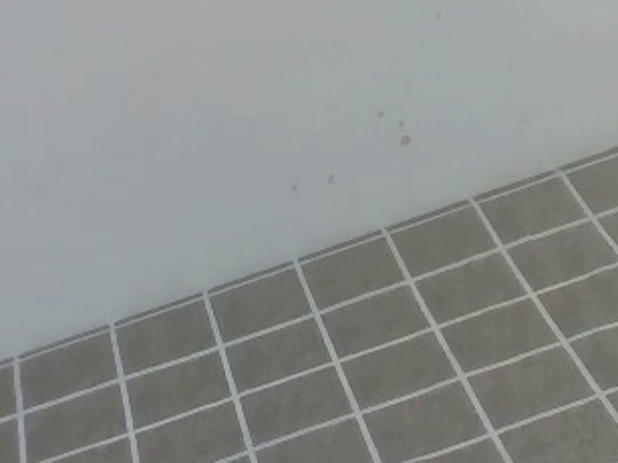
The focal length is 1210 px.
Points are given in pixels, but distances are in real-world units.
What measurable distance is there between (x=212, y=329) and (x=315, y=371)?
7.4 cm

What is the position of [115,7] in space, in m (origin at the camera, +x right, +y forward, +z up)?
(-0.084, 0.556, 0.099)

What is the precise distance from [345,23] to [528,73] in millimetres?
110

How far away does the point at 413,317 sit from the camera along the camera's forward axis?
1.989 ft

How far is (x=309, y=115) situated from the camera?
2.029 feet

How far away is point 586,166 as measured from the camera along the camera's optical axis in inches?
27.00

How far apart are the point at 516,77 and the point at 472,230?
3.35 inches

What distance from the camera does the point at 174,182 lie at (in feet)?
2.037

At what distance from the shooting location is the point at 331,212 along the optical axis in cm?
66.1

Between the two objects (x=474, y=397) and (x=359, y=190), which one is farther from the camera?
(x=359, y=190)

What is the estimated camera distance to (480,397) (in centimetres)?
54.6

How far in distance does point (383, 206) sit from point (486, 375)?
143mm

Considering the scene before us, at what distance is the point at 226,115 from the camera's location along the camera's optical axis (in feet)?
1.985

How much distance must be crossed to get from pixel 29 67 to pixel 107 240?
0.348 feet

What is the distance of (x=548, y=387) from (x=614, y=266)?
0.310ft

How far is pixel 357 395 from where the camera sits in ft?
1.859

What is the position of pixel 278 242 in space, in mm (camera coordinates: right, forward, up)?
(-16, 663, -6)

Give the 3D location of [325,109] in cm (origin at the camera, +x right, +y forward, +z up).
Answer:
(0.8, 62.0, 6.1)

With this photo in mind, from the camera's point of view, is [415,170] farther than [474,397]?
Yes

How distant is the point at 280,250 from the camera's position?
0.667m
